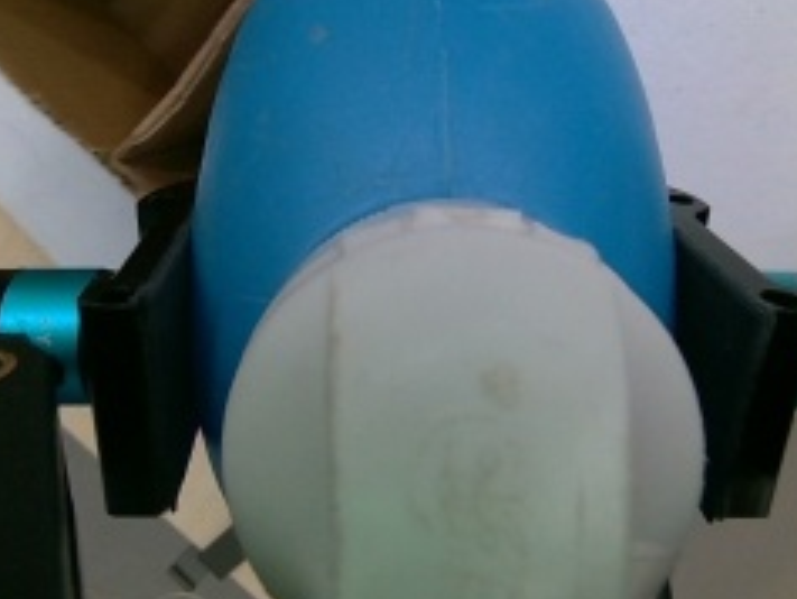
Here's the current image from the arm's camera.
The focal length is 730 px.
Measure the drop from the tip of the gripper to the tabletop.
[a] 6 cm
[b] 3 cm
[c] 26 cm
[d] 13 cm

c

